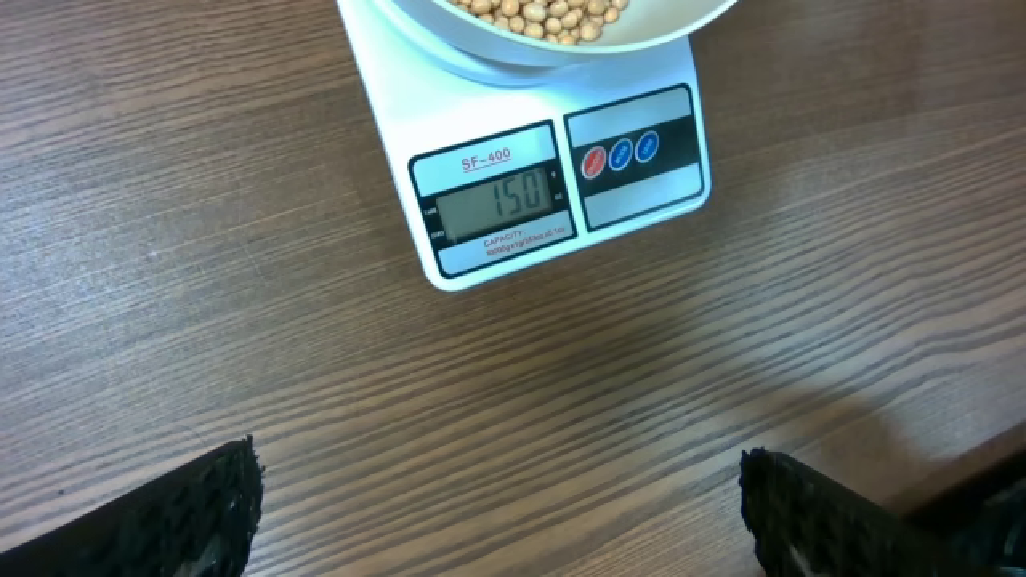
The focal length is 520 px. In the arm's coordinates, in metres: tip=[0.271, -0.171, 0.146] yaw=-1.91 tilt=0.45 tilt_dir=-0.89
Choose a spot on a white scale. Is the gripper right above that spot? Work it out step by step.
White scale: pixel (547, 165)
Going straight down, the gripper lands at: (429, 334)
Gap right in the image ≈ 0.051 m
Gap up in the image ≈ 0.080 m
Image right, in the arm's axes = (cos(yaw), sin(yaw)) = (cos(-1.91), sin(-1.91)) = (-0.333, -0.943)
Image up, in the arm's axes = (-sin(yaw), cos(yaw)) = (0.943, -0.333)
Move = gap right × image right + gap up × image up = 0.051 × (-0.333, -0.943) + 0.080 × (0.943, -0.333) = (0.058, -0.075) m
New position = tip + move = (0.271, -0.171) + (0.058, -0.075) = (0.329, -0.246) m
Distance to move = √(0.058² + (-0.075)²) = 0.095 m
Lined up (within 0.02 m)? 0.095 ≥ 0.02, so no
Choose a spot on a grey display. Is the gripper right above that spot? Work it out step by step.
Grey display: pixel (497, 202)
Going straight down, the gripper lands at: (429, 334)
Gap right in the image ≈ 0.028 m
Gap up in the image ≈ 0.062 m
Image right, in the arm's axes = (cos(yaw), sin(yaw)) = (cos(-1.91), sin(-1.91)) = (-0.333, -0.943)
Image up, in the arm's axes = (-sin(yaw), cos(yaw)) = (0.943, -0.333)
Move = gap right × image right + gap up × image up = 0.028 × (-0.333, -0.943) + 0.062 × (0.943, -0.333) = (0.049, -0.047) m
New position = tip + move = (0.271, -0.171) + (0.049, -0.047) = (0.320, -0.218) m
Distance to move = √(0.049² + (-0.047)²) = 0.068 m
Lined up (within 0.02 m)? 0.068 ≥ 0.02, so no
